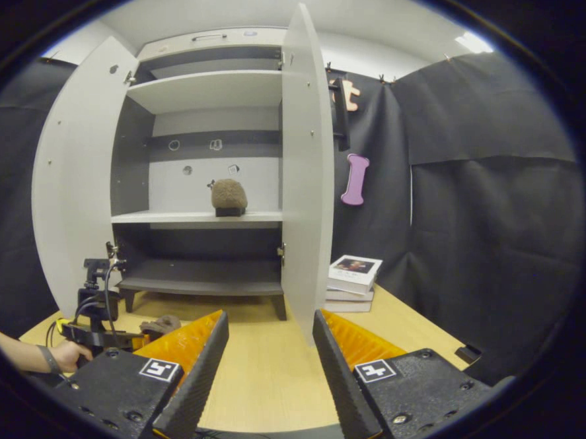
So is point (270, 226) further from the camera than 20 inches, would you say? yep
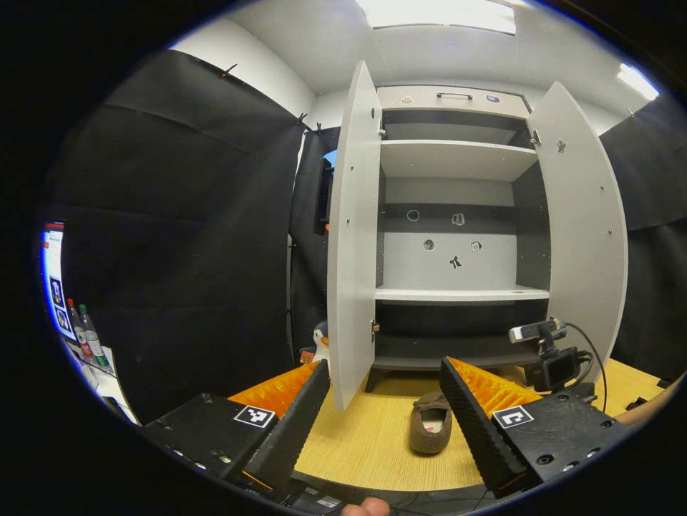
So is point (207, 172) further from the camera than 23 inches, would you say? yep
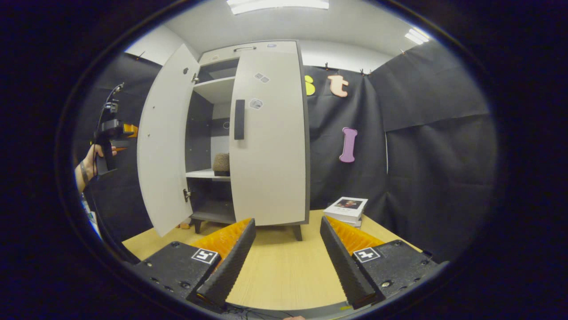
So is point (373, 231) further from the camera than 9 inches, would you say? yep
